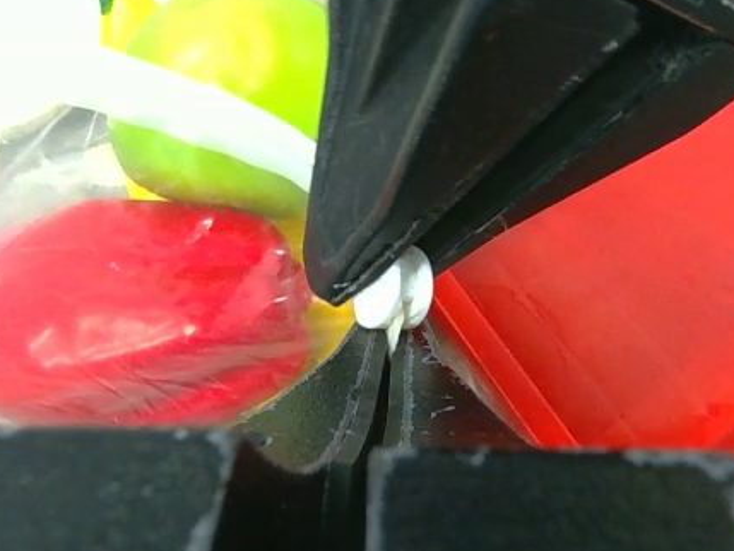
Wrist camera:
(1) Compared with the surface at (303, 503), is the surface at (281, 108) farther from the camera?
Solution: yes
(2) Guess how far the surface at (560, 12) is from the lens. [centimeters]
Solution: approximately 7.0 cm
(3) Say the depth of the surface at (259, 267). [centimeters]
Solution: approximately 19.4 cm
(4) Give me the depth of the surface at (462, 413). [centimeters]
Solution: approximately 8.6 cm
